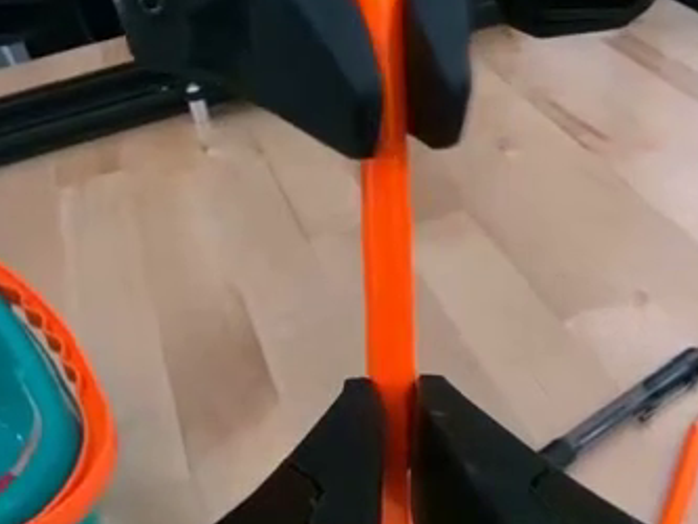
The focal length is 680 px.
<question>Check which of the spot at pixel <61, 481> and the spot at pixel <351, 265> is farther from the camera.</question>
<answer>The farther one is the spot at pixel <351, 265>.</answer>
<question>I need to know which is nearer the camera, the spot at pixel <525, 481> or the spot at pixel <495, 42>.</question>
<answer>The spot at pixel <525, 481> is in front.</answer>
<question>Looking at this photo, what's the depth of the spot at pixel <474, 510>?</question>
<answer>68 millimetres, roughly.</answer>
<question>How much distance separates the camera from the spot at pixel <185, 386>?</question>
<answer>328 millimetres or so.</answer>
<question>quick q: the spot at pixel <195, 68> under 80 millimetres from the cam?</question>
<answer>no</answer>
<question>Tell me the distance between the spot at pixel <351, 265> and the spot at pixel <185, 386>.</question>
<answer>About 113 millimetres, straight-line.</answer>
<question>Please determine how far apart the spot at pixel <474, 510> and the spot at pixel <495, 42> are.</question>
<answer>My estimate is 541 millimetres.</answer>
<question>The spot at pixel <525, 481> is how far from the spot at pixel <61, 481>?</question>
<answer>They're about 163 millimetres apart.</answer>
